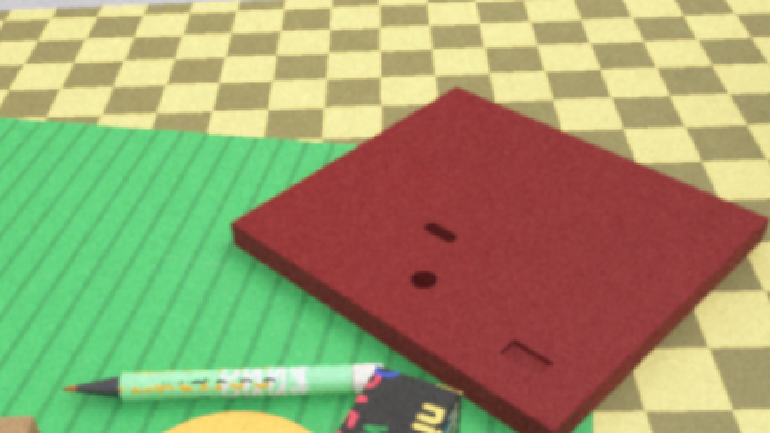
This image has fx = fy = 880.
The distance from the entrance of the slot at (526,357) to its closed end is 0.3 centimetres.
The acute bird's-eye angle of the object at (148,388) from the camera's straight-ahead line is 89 deg.
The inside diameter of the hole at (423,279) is 1.2 centimetres.
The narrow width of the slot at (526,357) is 1.0 centimetres.
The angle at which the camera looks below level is 38 deg.
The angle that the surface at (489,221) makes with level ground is 0 deg.
